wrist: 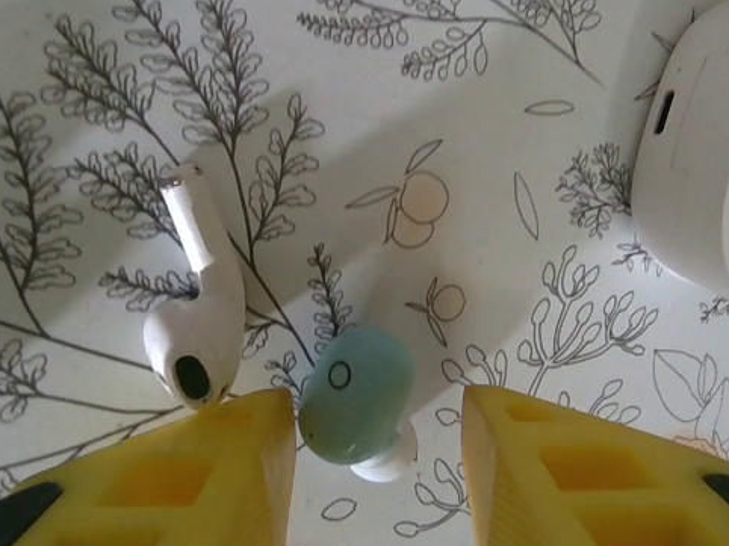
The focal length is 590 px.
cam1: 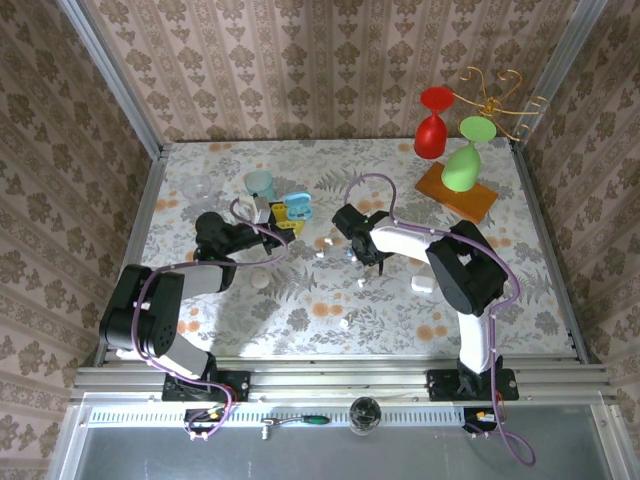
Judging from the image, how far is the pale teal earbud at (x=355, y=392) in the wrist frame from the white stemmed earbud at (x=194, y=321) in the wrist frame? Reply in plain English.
The estimated distance from the white stemmed earbud at (x=194, y=321) in the wrist frame to the pale teal earbud at (x=355, y=392) in the wrist frame is 2.6 cm.
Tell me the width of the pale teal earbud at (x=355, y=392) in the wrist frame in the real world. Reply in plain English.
In reality, the pale teal earbud at (x=355, y=392) in the wrist frame is 1.7 cm wide.
